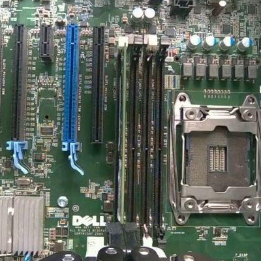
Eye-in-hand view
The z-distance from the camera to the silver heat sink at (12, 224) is 18.4 centimeters.
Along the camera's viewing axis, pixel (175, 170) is 20.3 centimeters out.
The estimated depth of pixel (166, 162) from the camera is 20.5 centimeters.
